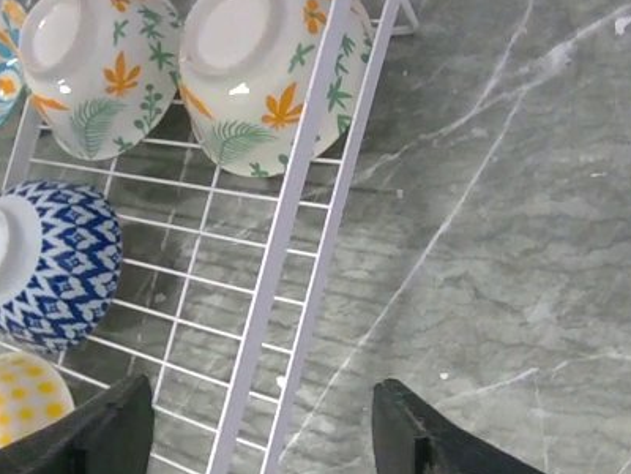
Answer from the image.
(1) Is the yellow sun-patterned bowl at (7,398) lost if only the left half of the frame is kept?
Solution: no
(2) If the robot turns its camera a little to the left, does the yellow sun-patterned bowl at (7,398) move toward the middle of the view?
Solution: yes
